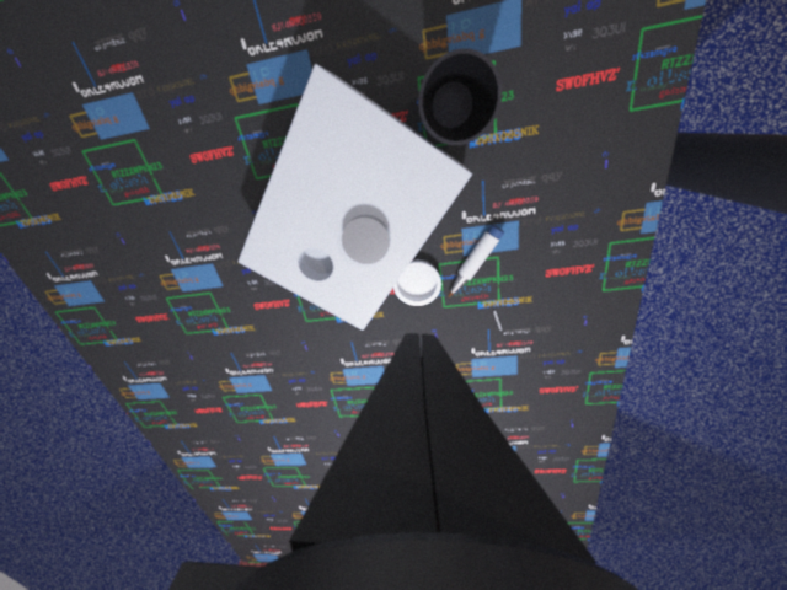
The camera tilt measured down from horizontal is 61 deg.
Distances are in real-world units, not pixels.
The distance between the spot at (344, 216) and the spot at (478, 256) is 6.6 inches.
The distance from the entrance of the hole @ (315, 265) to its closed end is 0.9 inches.
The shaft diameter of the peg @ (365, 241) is 1.9 inches.
